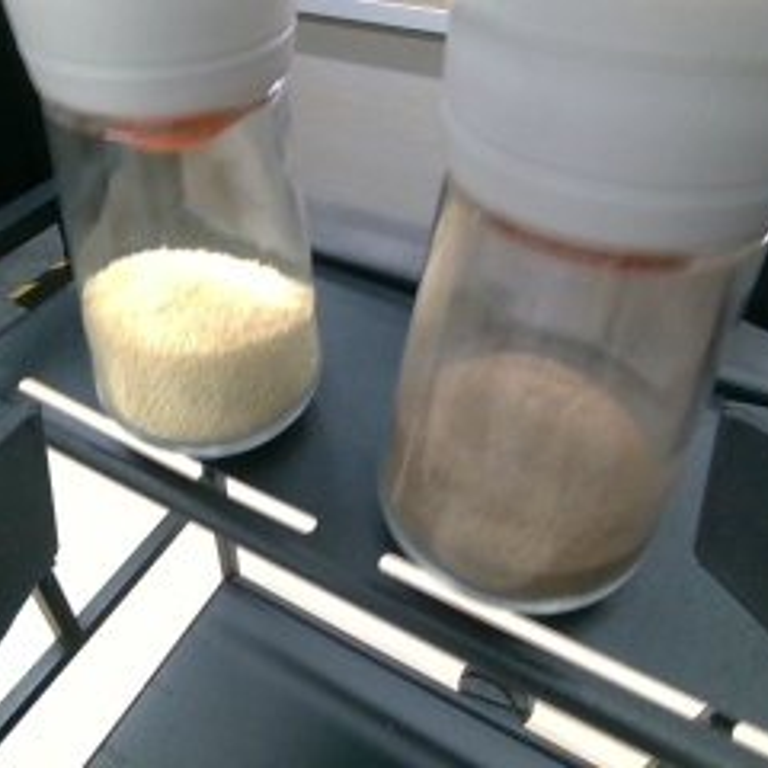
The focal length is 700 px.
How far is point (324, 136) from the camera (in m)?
1.994
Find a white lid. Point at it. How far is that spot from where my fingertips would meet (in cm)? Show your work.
Where the fingertips would meet: at (367, 424), depth ≈ 11.2 cm
White lid: at (126, 56), depth ≈ 13.8 cm
Ahead = object depth - fingertip depth = 13.8 - 11.2 = 2.6 cm
Right of the fingertips ≈ -4.6 cm
Down from the fingertips ≈ -7.2 cm
Distance = √(ahead² + right² + down²) = √(2.6² + (-4.6)² + (-7.2)²) = 8.9 cm
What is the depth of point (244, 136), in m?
0.161
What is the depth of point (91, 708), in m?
0.438
